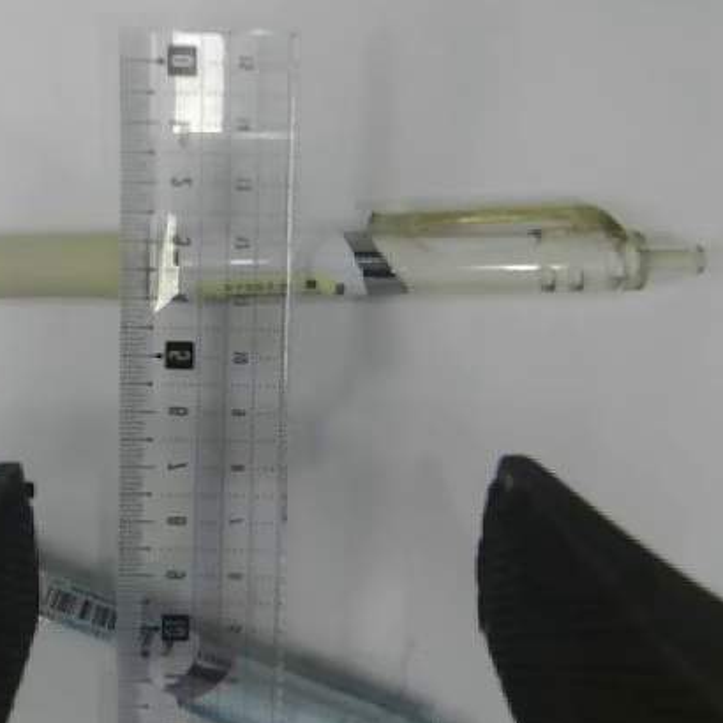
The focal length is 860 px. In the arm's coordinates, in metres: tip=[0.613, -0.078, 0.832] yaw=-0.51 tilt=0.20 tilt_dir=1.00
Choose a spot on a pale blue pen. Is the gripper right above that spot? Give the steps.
Pale blue pen: pixel (277, 708)
Going straight down, the gripper lands at: (249, 405)
Error right in the picture ≈ 0.005 m
Error up in the picture ≈ -0.059 m
Picture right, in the arm's axes = (cos(yaw), sin(yaw)) = (cos(-0.51), sin(-0.51)) = (0.873, -0.488)
Picture up, in the arm's axes = (-sin(yaw), cos(yaw)) = (0.488, 0.873)
Move = error right × picture right + error up × picture up = 0.005 × (0.873, -0.488) + (-0.059) × (0.488, 0.873) = (-0.024, -0.054) m
Goal = tip + move = (0.613, -0.078) + (-0.024, -0.054) = (0.589, -0.132) m
Length of the move = √((-0.024)² + (-0.054)²) = 0.059 m
Lined up (within 0.02 m)? 0.059 ≥ 0.02, so no
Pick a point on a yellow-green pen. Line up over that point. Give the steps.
Yellow-green pen: pixel (277, 261)
Going straight down, the gripper lands at: (249, 405)
Error right in the picture ≈ 0.005 m
Error up in the picture ≈ 0.024 m
Picture right, in the arm's axes = (cos(yaw), sin(yaw)) = (cos(-0.51), sin(-0.51)) = (0.873, -0.488)
Picture up, in the arm's axes = (-sin(yaw), cos(yaw)) = (0.488, 0.873)
Move = error right × picture right + error up × picture up = 0.005 × (0.873, -0.488) + 0.024 × (0.488, 0.873) = (0.016, 0.019) m
Goal = tip + move = (0.613, -0.078) + (0.016, 0.019) = (0.629, -0.059) m
Length of the move = √(0.016² + 0.019²) = 0.025 m
Lined up before moving (within 0.02 m)? 0.025 ≥ 0.02, so no
